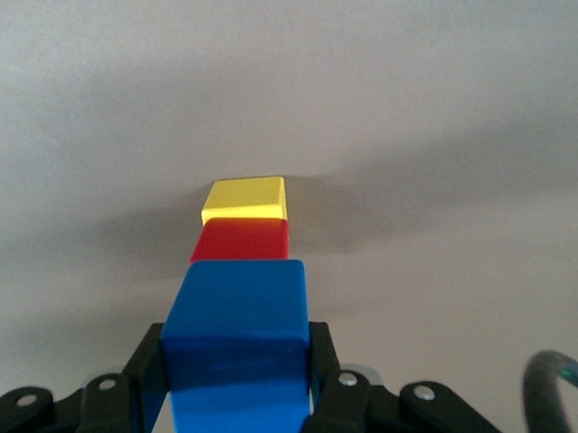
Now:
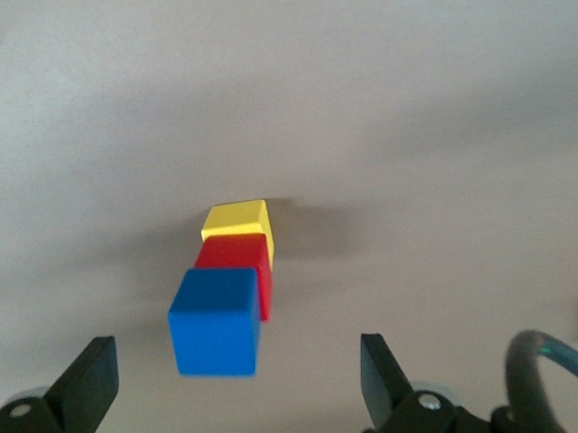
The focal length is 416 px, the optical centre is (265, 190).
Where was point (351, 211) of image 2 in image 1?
[390, 198]
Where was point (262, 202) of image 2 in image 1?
[281, 180]
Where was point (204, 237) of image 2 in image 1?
[206, 219]
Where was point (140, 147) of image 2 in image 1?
[130, 97]
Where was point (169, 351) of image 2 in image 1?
hidden
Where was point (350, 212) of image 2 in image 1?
[388, 199]
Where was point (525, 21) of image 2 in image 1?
out of view
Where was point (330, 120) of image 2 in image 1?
[377, 79]
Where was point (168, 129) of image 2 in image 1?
[168, 77]
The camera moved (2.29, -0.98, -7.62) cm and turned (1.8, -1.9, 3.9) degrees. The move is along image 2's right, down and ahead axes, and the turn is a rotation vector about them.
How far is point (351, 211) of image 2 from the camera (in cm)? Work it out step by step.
Same point in image 1: (390, 198)
Lens distortion: small
Corrected for the turn = (390, 198) rotated by (-1.8, 1.9, -3.9) degrees = (406, 202)
Disparity in x = 406 - 351 = 55 px
Pixels from centre = 406 - 265 = 141 px
Depth = (focal length × move right - pixels from centre × move ahead) / disparity = (416 × 2.29 - 141 × (-7.62)) / 55 = (952.64 - (-1074.42)) / 55 = 2027.06 / 55 = 36.9 cm
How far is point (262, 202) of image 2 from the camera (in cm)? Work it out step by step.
Same point in image 1: (281, 180)
Lens distortion: small
Corrected for the turn = (281, 180) rotated by (-1.8, 1.9, -3.9) degrees = (295, 192)
Disparity in x = 295 - 262 = 33 px
Pixels from centre = 295 - 265 = 30 px
Depth = (focal length × move right - pixels from centre × move ahead) / disparity = (416 × 2.29 - 30 × (-7.62)) / 33 = (952.64 - (-228.6)) / 33 = 1181.24 / 33 = 35.8 cm
